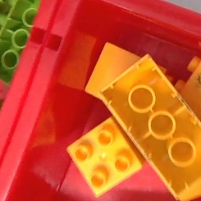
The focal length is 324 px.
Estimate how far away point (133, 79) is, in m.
0.164
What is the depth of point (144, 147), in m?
0.158
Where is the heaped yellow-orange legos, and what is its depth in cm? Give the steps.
Pixel: (162, 124)
Edge pixels: (137, 146), (188, 108)
Size in the image = √((188 − 137)² + (146 − 108)²) = 64 px
True size ≈ 3.1 cm
Distance = focal length × true size / size in the image = 324 × 3.1 / 64 = 15.7 cm
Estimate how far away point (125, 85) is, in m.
0.165
